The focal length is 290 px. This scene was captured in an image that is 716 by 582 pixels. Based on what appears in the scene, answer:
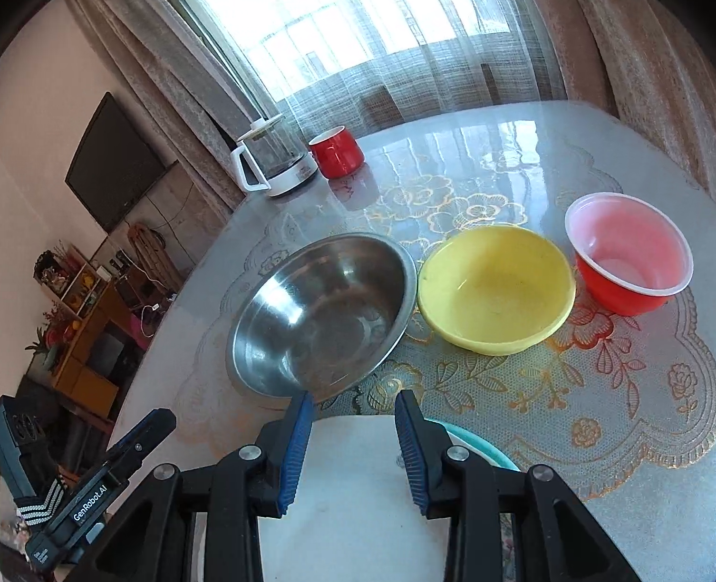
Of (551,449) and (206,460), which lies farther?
(206,460)

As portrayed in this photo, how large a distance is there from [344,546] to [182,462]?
217mm

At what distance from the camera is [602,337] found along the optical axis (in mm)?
157

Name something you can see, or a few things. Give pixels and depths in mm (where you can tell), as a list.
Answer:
- teal plate (478, 443)
- red mug (336, 151): 497 mm
- kettle (276, 159): 583 mm
- white plate (350, 510): 143 mm

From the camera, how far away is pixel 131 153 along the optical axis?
3.475ft

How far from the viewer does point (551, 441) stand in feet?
0.438

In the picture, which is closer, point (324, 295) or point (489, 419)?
point (489, 419)

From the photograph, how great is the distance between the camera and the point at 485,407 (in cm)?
17.0

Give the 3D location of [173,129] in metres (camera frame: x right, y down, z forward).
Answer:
(-0.742, -0.689, 0.888)

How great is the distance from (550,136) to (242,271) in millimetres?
581

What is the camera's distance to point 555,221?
250 mm

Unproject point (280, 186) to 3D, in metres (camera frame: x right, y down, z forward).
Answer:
(-0.166, -0.230, 0.593)

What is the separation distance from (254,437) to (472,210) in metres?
0.331

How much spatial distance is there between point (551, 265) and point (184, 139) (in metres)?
1.294

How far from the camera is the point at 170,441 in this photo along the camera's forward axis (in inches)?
10.44

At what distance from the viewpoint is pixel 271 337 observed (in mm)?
271

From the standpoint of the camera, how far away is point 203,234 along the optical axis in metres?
1.506

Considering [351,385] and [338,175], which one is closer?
[351,385]
